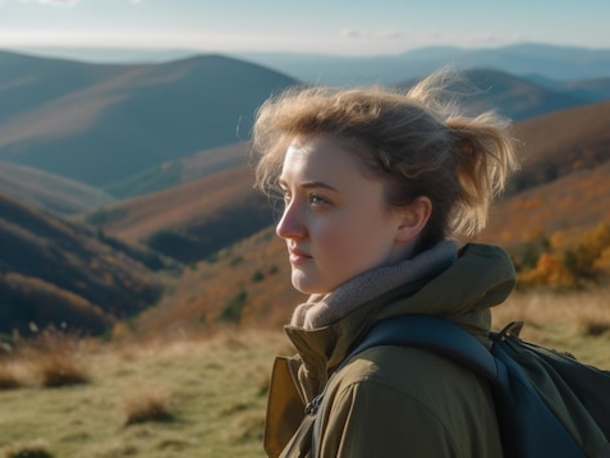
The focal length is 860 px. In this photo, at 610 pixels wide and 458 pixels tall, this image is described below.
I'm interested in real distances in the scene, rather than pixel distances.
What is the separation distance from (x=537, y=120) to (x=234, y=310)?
154ft

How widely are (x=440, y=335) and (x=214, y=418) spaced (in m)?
4.84

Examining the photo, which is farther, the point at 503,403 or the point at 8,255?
the point at 8,255

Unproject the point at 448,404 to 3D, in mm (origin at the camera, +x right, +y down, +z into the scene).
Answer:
(260, 319, 1556)

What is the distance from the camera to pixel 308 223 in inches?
74.4

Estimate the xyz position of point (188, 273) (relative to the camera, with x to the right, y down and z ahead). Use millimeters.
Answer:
(-10256, 3890, 76079)

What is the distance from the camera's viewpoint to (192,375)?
7.79m

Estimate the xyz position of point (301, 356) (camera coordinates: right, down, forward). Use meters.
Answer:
(-0.01, 0.29, 1.94)

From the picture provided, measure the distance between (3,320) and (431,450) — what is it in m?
56.9

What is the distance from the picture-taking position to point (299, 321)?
6.43 ft

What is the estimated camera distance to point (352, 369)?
5.18 ft

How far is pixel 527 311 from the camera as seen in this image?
967 cm

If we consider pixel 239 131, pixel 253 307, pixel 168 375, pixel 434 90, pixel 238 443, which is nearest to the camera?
pixel 434 90

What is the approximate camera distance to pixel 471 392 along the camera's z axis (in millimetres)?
1635

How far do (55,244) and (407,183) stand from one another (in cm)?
7513

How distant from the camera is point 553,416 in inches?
66.1

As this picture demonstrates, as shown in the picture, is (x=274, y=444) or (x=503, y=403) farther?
(x=274, y=444)

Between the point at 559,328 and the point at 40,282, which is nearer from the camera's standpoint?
the point at 559,328

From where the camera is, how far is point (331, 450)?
5.19 feet

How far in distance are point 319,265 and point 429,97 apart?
523 mm

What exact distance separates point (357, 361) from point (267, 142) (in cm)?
88

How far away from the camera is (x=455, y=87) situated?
246cm

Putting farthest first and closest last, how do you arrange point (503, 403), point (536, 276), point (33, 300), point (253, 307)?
point (33, 300)
point (253, 307)
point (536, 276)
point (503, 403)
